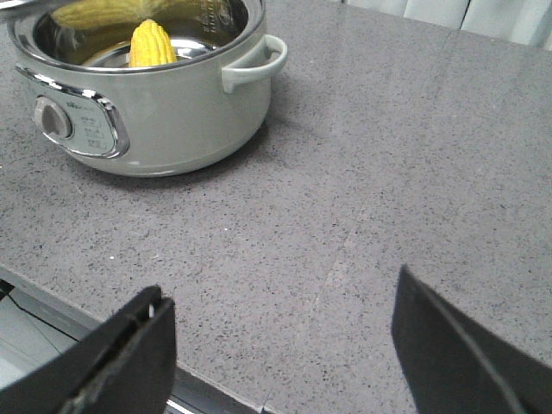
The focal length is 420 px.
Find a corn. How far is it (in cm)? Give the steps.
Pixel: (153, 44)
Edge pixels: (130, 45), (170, 39)
Apparent size = sqrt((170 - 130)^2 + (45 - 39)^2) = 40 px
Physical size ≈ 4.2 cm
Depth = focal length * physical size / apparent size = 420 * 4.2 / 40 = 44.1 cm
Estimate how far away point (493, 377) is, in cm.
6.9
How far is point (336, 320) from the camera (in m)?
0.34
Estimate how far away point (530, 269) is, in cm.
37.6
